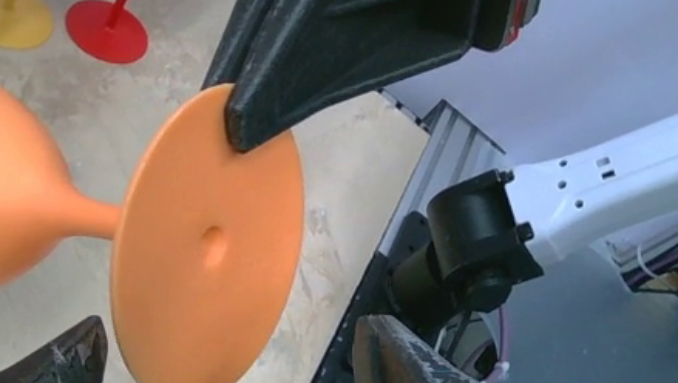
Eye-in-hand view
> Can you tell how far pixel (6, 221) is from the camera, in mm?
around 165 millimeters
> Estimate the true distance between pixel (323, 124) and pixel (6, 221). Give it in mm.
around 521 millimeters
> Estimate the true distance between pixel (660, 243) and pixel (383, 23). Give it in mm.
around 718 millimeters
